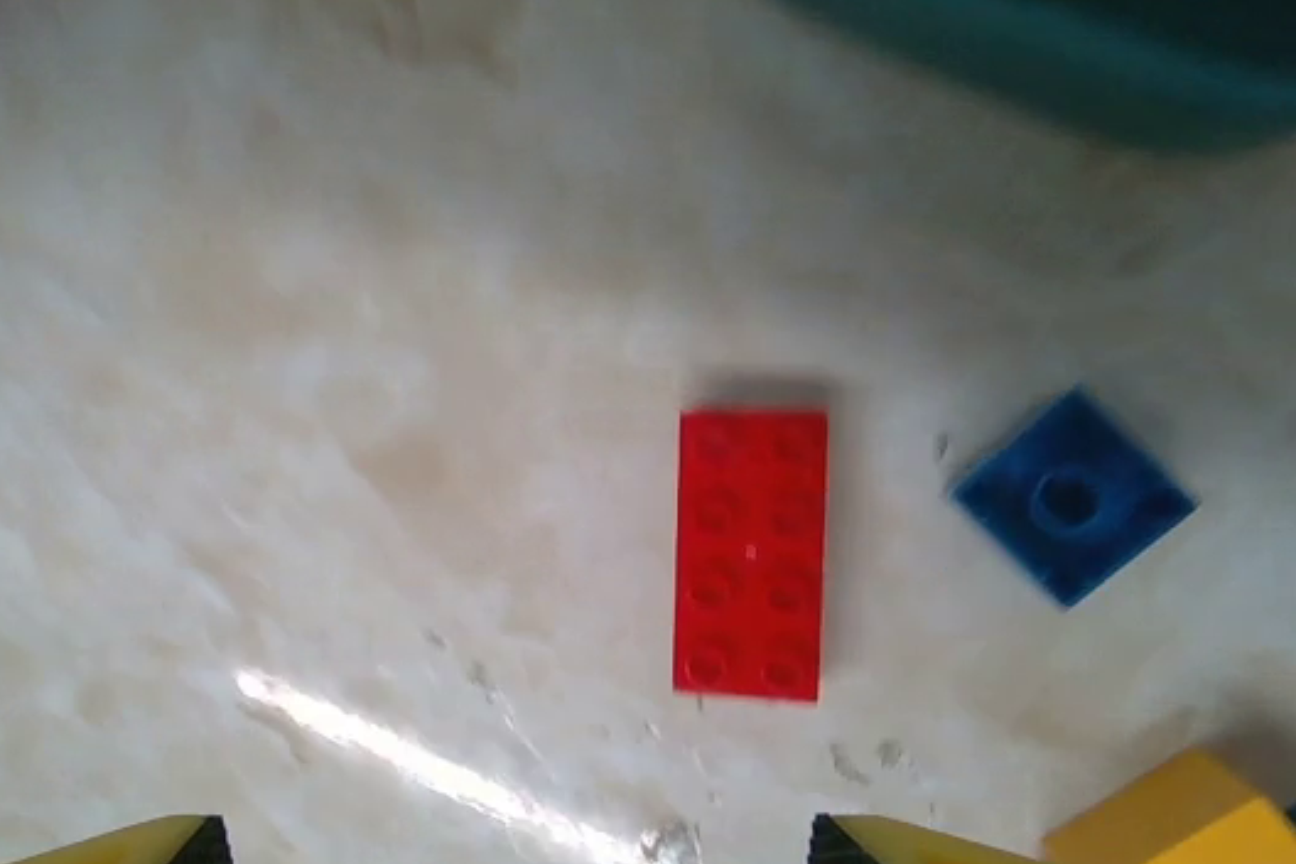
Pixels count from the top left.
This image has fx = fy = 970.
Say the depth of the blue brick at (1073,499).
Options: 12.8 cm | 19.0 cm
19.0 cm
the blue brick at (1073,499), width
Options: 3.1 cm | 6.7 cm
3.1 cm
